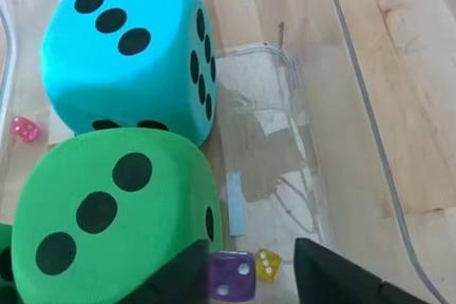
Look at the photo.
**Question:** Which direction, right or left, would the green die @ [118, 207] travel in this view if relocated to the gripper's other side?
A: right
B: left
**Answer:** A

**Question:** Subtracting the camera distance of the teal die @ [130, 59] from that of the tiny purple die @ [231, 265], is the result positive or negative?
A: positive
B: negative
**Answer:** B

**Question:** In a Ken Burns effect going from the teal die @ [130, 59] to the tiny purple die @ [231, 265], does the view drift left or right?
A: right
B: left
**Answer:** A

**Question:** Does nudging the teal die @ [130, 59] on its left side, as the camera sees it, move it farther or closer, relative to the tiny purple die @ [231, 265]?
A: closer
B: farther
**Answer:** A

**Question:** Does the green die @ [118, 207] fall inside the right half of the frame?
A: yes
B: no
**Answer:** B

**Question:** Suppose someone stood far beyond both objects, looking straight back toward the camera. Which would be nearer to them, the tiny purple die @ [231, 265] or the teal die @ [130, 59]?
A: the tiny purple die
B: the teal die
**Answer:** B

